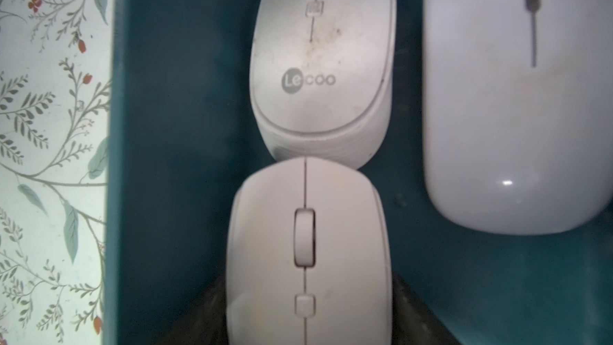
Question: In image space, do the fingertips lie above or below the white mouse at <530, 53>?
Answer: Below.

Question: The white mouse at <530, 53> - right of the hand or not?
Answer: Yes.

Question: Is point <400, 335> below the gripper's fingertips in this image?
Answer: Yes.

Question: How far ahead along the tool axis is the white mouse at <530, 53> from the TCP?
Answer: 9 millimeters forward.

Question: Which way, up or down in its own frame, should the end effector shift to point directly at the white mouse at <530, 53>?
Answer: Up.

